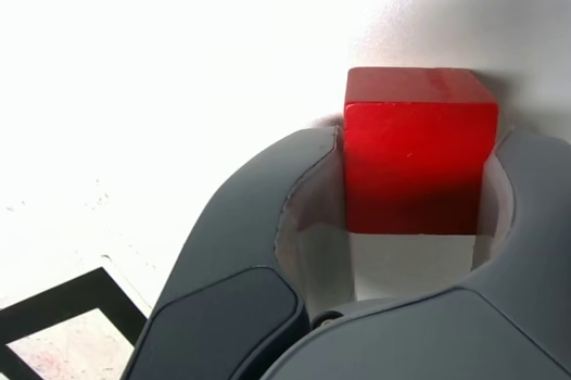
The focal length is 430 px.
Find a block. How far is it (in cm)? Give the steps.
Position in the image: (420, 126)
Edge pixels: (344, 150), (491, 150)
Apparent size = 491 - 344 = 147 px
True size ≈ 3.8 cm
Depth = focal length * true size / apparent size = 430 * 3.8 / 147 = 11.1 cm
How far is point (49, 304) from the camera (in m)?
0.200
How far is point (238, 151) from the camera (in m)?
0.161
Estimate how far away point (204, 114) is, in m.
0.156
